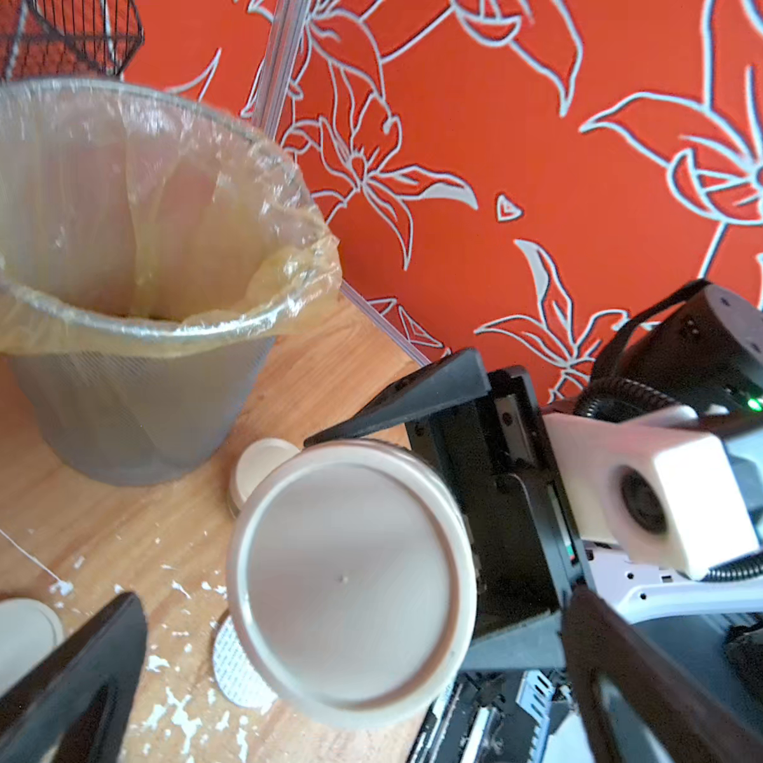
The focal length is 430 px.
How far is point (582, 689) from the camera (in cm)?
8.8
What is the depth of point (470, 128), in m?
0.609
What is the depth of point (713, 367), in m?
0.197
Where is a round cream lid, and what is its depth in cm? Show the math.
Position in the image: (350, 552)
Edges: (229, 590), (474, 576)
Size in pixels = √((474 − 229)² + (590 − 576)²) = 245 px
True size ≈ 7.3 cm
Distance = focal length × true size / size in pixels = 430 × 7.3 / 245 = 12.8 cm
